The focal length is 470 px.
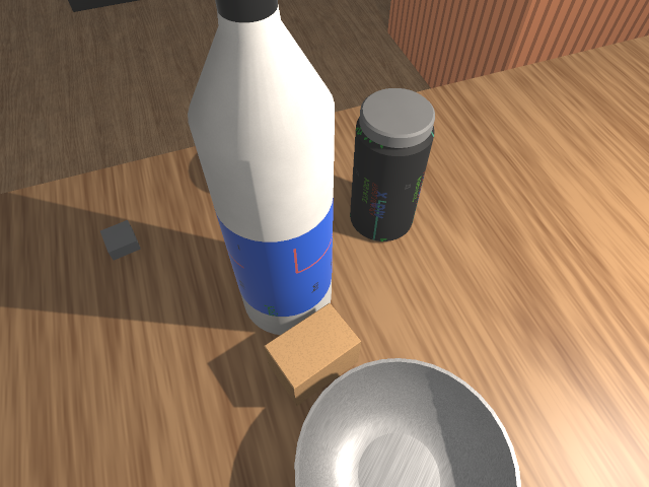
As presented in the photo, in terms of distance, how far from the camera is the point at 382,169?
41.8cm

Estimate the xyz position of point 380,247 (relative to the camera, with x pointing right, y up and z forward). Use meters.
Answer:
(0.060, -0.004, 0.508)

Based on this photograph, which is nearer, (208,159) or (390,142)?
(208,159)

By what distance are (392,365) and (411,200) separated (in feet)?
0.531

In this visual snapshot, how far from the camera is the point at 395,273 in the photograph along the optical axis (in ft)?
1.605

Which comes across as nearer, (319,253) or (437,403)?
(319,253)

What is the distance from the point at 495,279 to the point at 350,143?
0.802 feet

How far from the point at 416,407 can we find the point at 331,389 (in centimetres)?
8.1

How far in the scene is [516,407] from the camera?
41.2cm

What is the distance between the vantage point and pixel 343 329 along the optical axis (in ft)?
1.315

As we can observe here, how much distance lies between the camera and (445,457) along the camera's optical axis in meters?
0.384

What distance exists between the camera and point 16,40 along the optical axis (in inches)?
78.17

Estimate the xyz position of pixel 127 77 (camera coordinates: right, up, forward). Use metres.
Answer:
(-0.767, 0.644, 1.839)

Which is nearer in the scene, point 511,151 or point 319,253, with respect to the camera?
point 319,253

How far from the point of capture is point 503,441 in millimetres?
354

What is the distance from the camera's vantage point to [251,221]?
0.306 metres

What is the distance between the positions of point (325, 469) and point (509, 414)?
166 mm

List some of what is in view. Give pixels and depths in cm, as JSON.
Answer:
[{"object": "jar", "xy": [389, 161], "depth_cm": 40.8}, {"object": "block", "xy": [120, 239], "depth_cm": 49.6}, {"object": "bottle", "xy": [268, 162], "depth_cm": 26.1}, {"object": "box", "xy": [312, 353], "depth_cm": 38.9}]
